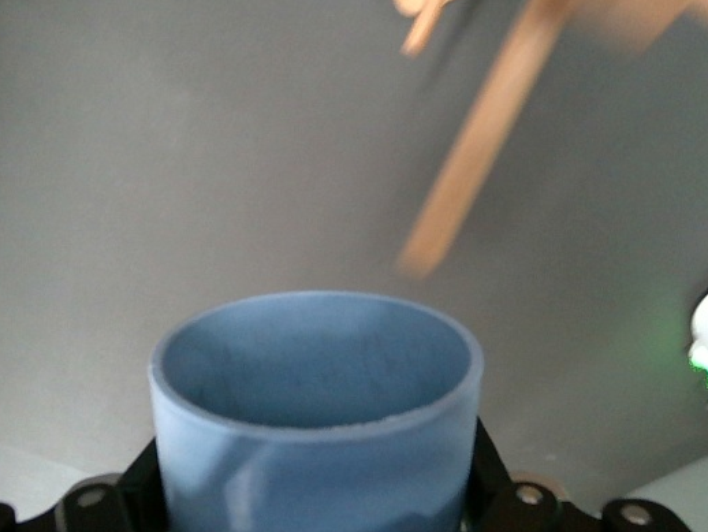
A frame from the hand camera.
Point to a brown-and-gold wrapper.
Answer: I don't see the brown-and-gold wrapper anywhere in the frame.
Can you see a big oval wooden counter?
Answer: Nope.
Find the distance between the cup near (316, 431) and the camera. In centimeters, please. A rough figure will do. Answer in a sentence.
Answer: Measured from the camera, the cup near (316, 431) is 9 cm away.
